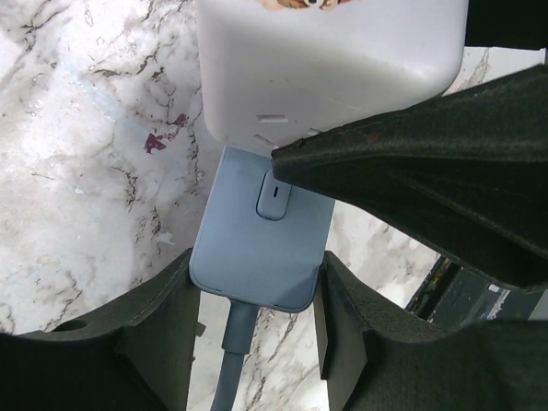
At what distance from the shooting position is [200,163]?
18.1 cm

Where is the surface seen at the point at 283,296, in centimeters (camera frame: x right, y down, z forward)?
(0.3, 3.0, 12.0)

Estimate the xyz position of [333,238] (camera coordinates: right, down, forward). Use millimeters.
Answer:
(38, 21, 227)

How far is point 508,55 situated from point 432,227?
0.817 feet

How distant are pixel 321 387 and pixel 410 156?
215 millimetres

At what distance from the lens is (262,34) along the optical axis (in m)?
0.070

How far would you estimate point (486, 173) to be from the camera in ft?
0.243

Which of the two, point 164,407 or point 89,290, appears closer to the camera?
point 164,407

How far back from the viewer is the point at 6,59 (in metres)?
0.141

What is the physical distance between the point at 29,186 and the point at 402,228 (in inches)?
5.84

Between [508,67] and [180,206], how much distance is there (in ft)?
0.883

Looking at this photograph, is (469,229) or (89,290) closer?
(469,229)

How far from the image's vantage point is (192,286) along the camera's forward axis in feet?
0.395

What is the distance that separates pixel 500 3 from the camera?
0.114 meters

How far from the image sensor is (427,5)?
2.93 inches

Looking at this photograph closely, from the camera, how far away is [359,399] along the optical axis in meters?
0.070

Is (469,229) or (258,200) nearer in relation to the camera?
(469,229)

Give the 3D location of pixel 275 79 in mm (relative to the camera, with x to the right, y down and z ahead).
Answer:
(0, -28, 80)

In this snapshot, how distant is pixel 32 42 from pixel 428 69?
0.494 feet

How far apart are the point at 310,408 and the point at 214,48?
24.1cm

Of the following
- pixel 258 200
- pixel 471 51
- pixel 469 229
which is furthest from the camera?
pixel 471 51

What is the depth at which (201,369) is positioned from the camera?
0.656ft

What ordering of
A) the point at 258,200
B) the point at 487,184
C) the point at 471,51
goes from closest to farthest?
the point at 487,184, the point at 258,200, the point at 471,51
